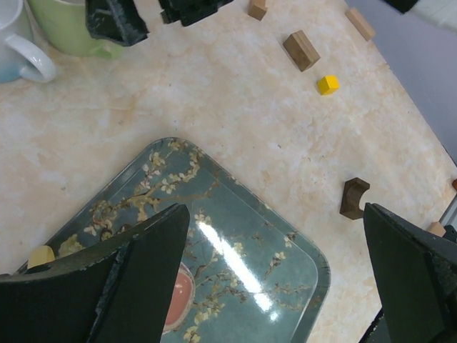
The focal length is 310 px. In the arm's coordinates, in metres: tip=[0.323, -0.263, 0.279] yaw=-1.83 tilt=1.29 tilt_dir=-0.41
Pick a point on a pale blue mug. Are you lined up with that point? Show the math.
Pale blue mug: pixel (6, 58)
Spot straight below the gripper: (177, 261)
Gap right in the image ≈ -0.195 m
Gap up in the image ≈ 0.176 m
Image right, in the arm's axes = (cos(yaw), sin(yaw)) = (cos(-1.83), sin(-1.83)) = (-0.256, -0.967)
Image up, in the arm's axes = (-sin(yaw), cos(yaw)) = (0.967, -0.256)
Move = gap right × image right + gap up × image up = -0.195 × (-0.256, -0.967) + 0.176 × (0.967, -0.256) = (0.220, 0.144) m
Target = tip + move = (0.323, -0.263) + (0.220, 0.144) = (0.543, -0.119) m
Length of the move = √(0.220² + 0.144²) = 0.263 m
Lined up (within 0.02 m)? 0.263 ≥ 0.02, so no
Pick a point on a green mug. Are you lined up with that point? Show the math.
Green mug: pixel (58, 14)
Spot straight below the gripper: (177, 261)
Gap right in the image ≈ -0.158 m
Gap up in the image ≈ 0.222 m
Image right, in the arm's axes = (cos(yaw), sin(yaw)) = (cos(-1.83), sin(-1.83)) = (-0.256, -0.967)
Image up, in the arm's axes = (-sin(yaw), cos(yaw)) = (0.967, -0.256)
Move = gap right × image right + gap up × image up = -0.158 × (-0.256, -0.967) + 0.222 × (0.967, -0.256) = (0.255, 0.096) m
Target = tip + move = (0.323, -0.263) + (0.255, 0.096) = (0.578, -0.167) m
Length of the move = √(0.255² + 0.096²) = 0.272 m
Lined up (within 0.02 m)? 0.272 ≥ 0.02, so no
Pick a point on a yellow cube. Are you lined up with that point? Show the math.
Yellow cube: pixel (327, 83)
Spot straight below the gripper: (177, 261)
Gap right in the image ≈ 0.216 m
Gap up in the image ≈ 0.308 m
Image right, in the arm's axes = (cos(yaw), sin(yaw)) = (cos(-1.83), sin(-1.83)) = (-0.256, -0.967)
Image up, in the arm's axes = (-sin(yaw), cos(yaw)) = (0.967, -0.256)
Move = gap right × image right + gap up × image up = 0.216 × (-0.256, -0.967) + 0.308 × (0.967, -0.256) = (0.243, -0.288) m
Target = tip + move = (0.323, -0.263) + (0.243, -0.288) = (0.566, -0.551) m
Length of the move = √(0.243² + (-0.288)²) = 0.377 m
Lined up (within 0.02 m)? 0.377 ≥ 0.02, so no
